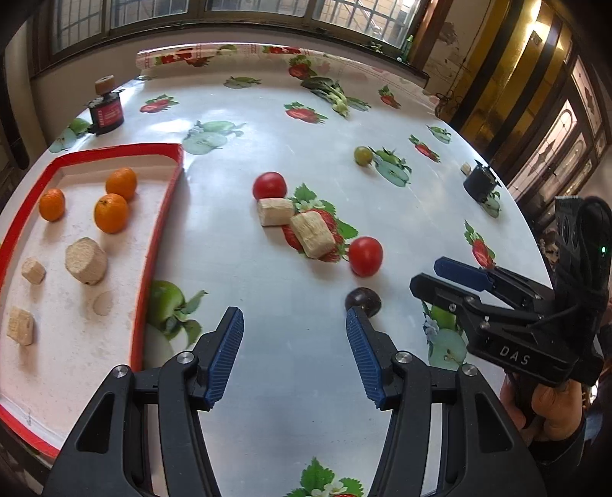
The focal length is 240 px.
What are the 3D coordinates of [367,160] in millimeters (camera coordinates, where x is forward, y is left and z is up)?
(290, -98, 122)

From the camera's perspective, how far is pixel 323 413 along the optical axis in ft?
0.443

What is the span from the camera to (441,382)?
0.064m

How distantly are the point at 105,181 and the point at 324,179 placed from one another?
0.261m

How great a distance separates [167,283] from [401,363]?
6.46 inches

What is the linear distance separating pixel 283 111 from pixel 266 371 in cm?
38.2

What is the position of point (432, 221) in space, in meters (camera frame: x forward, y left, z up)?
(0.275, -0.186, 0.039)

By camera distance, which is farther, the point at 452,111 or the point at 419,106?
the point at 452,111

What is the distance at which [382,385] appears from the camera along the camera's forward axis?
0.220ft

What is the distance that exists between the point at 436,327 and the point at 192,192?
0.901 feet

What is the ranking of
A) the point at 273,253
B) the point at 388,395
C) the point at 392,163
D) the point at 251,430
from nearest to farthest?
1. the point at 388,395
2. the point at 251,430
3. the point at 273,253
4. the point at 392,163

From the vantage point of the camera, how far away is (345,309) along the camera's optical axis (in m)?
0.183

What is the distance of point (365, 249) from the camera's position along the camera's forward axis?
18.8 cm

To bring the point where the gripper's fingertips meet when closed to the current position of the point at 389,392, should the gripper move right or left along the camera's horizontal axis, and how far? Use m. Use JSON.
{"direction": "right", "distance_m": 0.032}

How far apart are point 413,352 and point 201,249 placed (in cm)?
20.1

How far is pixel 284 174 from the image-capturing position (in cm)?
25.5

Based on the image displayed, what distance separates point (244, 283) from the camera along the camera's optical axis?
0.177m

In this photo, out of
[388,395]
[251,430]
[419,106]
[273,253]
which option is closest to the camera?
[388,395]

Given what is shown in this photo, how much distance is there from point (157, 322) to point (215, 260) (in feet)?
0.226

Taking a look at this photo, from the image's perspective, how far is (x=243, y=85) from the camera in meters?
0.406

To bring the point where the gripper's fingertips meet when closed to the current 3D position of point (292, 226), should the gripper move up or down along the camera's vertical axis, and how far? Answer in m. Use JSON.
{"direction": "up", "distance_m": 0.055}

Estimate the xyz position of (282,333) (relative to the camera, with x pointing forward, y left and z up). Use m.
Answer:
(0.162, 0.008, -0.059)

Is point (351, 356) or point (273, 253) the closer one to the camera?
point (351, 356)

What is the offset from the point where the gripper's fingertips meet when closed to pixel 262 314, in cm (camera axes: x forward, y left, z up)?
(3.7, 2.3, -1.1)

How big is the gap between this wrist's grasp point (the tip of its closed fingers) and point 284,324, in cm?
4.1

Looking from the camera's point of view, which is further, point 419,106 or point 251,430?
point 419,106

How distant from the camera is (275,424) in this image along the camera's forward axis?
0.125 meters
